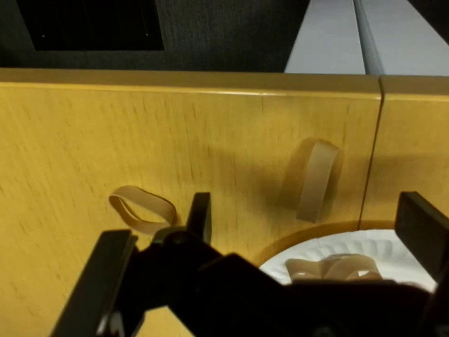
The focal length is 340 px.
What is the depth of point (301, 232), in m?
0.241
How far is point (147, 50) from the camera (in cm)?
107.9
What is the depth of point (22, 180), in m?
0.283
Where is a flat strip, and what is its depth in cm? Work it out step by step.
Position in the image: (318, 182)
Endpoints: (304, 178), (327, 185)
Size in pixels = √((327 − 304)² + (185 − 178)²) = 24 px
Physical size ≈ 1.3 cm
Depth = focal length × physical size ÷ size in pixels = 340 × 1.3 ÷ 24 = 18.4 cm
